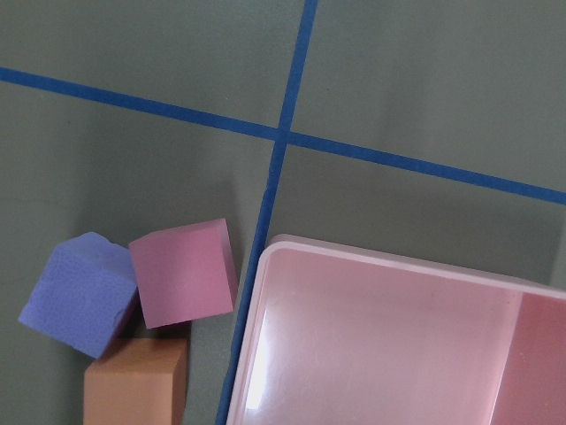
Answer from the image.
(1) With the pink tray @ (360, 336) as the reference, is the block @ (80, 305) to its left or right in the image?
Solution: Left.
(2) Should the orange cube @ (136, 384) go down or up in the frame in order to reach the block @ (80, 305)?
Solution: Up.
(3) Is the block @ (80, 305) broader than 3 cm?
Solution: Yes.
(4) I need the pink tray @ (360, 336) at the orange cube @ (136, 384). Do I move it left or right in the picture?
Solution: Left.
